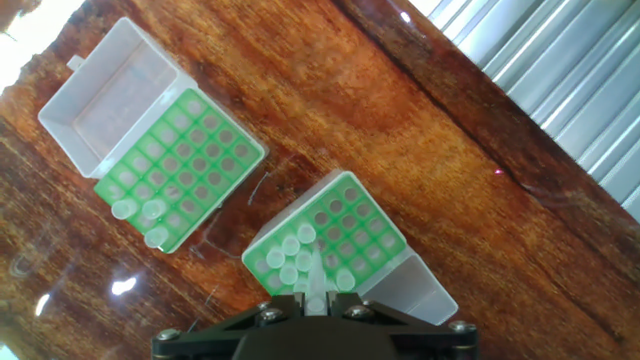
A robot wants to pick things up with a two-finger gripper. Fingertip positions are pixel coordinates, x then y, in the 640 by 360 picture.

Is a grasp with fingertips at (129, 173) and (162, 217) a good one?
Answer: No

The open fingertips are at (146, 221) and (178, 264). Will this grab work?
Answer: No

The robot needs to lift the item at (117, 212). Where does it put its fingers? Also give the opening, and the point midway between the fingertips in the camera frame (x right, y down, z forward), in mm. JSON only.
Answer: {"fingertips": [[107, 216], [145, 201]], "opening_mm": 33, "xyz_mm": [-164, 28, 380]}

